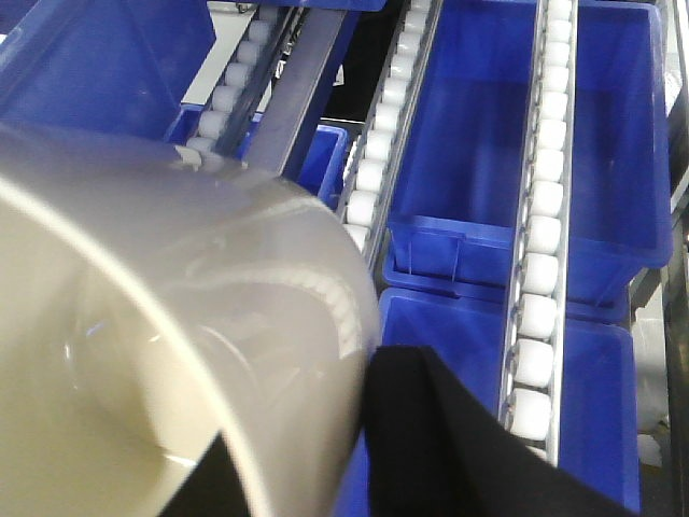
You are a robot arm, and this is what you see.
How far off is the point at (595, 363) from whoever took this picture?
=> 76.2 cm
How far off is the point at (599, 102) from whoever took this picture?
=> 92.3 cm
Guess how far the white bin at (163, 357) is from the lens.
=> 15.4 cm
Nearer to camera: the point at (607, 247), or the roller tracks at (544, 206)?
=> the roller tracks at (544, 206)
camera to the point at (294, 212) distance pls
=> 11.0 cm
